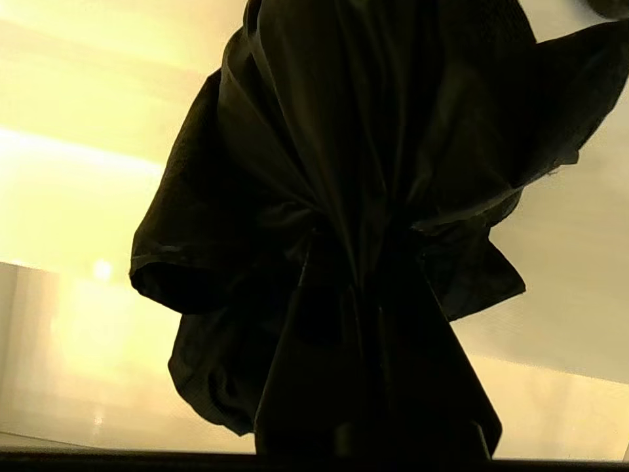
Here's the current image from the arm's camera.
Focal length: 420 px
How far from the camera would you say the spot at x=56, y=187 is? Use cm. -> 18.6cm
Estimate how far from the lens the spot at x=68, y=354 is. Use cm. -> 32.2cm
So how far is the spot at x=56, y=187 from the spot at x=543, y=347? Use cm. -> 24.9cm
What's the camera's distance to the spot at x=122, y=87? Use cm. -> 18.4cm
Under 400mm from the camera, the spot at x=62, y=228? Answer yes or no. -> yes
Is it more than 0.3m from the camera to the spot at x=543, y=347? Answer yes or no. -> no
